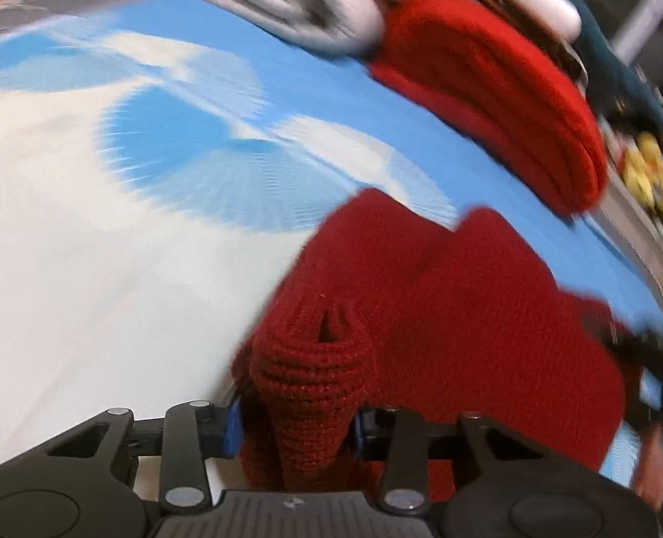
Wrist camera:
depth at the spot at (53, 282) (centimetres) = 18.8
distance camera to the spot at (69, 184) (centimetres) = 23.4
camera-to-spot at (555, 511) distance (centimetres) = 4.8
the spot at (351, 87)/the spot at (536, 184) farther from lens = spot at (536, 184)
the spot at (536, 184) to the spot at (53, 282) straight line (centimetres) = 84.3
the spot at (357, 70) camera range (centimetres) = 67.0
